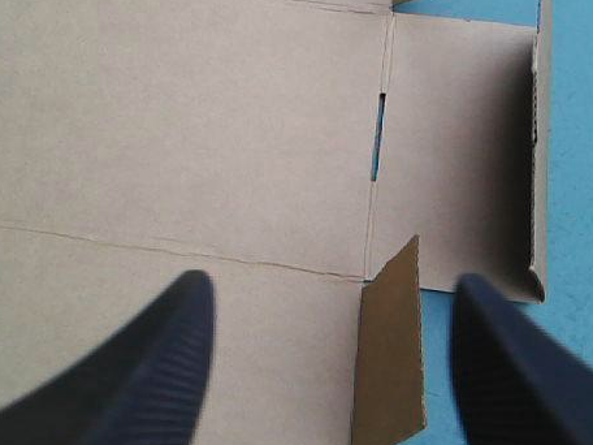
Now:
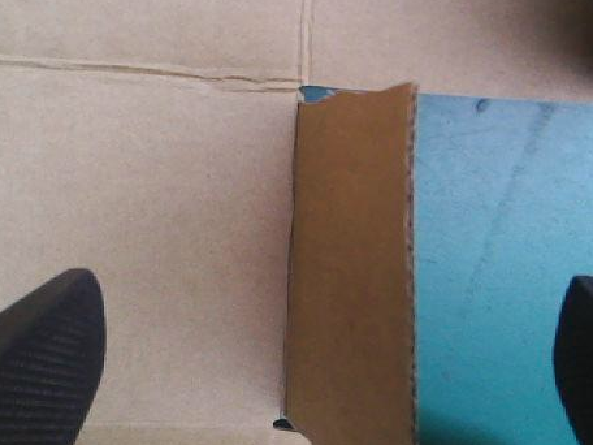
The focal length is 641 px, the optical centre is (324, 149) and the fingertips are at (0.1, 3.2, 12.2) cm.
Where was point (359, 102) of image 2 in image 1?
[392, 266]
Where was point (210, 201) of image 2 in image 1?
[314, 335]
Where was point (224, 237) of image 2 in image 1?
[320, 355]
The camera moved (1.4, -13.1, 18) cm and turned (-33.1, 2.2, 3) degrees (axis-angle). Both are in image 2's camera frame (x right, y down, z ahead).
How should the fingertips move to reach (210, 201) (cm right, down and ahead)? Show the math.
Match in image 1: (314, 335)
Lens distortion: small
Without the rotation = (314, 335) rotated by (33.1, -2.2, -3) degrees = (288, -45)
Shift in y = -45 - 201 = -246 px
Pixels from centre = -45 - 149 = -194 px
Depth = (focal length * move down - pixels from centre * move ahead) / shift = (641 * (-13.1) - (-194) * 18) / (-246) = (-8397.1 - (-3492)) / (-246) = -4905.1 / (-246) = 19.9 cm
Right of the camera = (x - centre x) * depth / focal length = (210 - 324) * 19.9 / 641 = -3.5 cm
Down from the camera = (y - centre y) * depth / focal length = (201 - 149) * 19.9 / 641 = 1.6 cm
Offset = (right, down, depth) - fingertips = (-3.5, 1.6, 19.9) - (0.1, 3.2, 12.2) = (-3.6, -1.6, 7.7) cm
If I closed now, would that point be between the fingertips? no
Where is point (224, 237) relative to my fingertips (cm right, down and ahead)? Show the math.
Match in image 1: (320, 355)
Lens distortion: small
Without the rotation = (320, 355) rotated by (33.1, -2.2, -3) degrees = (296, -25)
Shift in y = -25 - 237 = -262 px
Pixels from centre = -25 - 149 = -174 px
Depth = (focal length * move down - pixels from centre * move ahead) / shift = (641 * (-13.1) - (-174) * 18) / (-262) = (-8397.1 - (-3132)) / (-262) = -5265.1 / (-262) = 20.1 cm
Right of the camera = (x - centre x) * depth / focal length = (224 - 324) * 20.1 / 641 = -3.1 cm
Down from the camera = (y - centre y) * depth / focal length = (237 - 149) * 20.1 / 641 = 2.8 cm
Offset = (right, down, depth) - fingertips = (-3.1, 2.8, 20.1) - (0.1, 3.2, 12.2) = (-3.2, -0.4, 7.9) cm
If I closed now, would that point be between the fingertips? no
